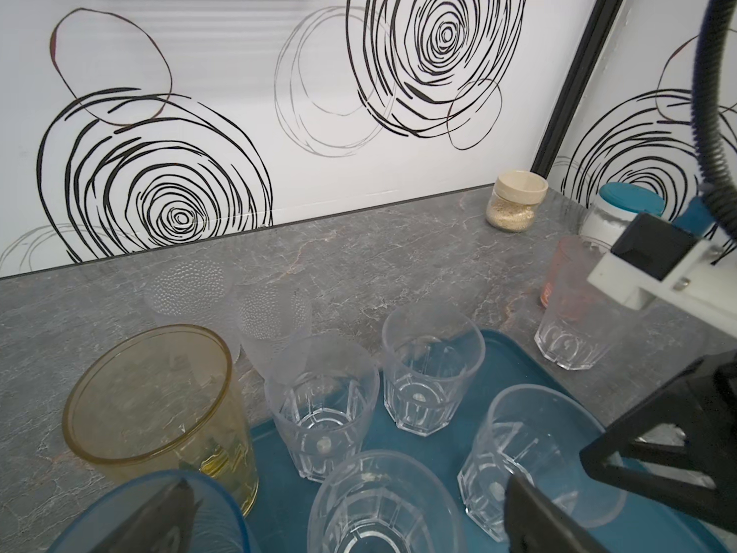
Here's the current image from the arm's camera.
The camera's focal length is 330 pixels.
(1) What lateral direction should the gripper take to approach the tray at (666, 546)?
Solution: right
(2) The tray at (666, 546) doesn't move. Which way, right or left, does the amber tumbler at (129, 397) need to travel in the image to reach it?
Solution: right
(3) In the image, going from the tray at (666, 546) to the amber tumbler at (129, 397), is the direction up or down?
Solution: up
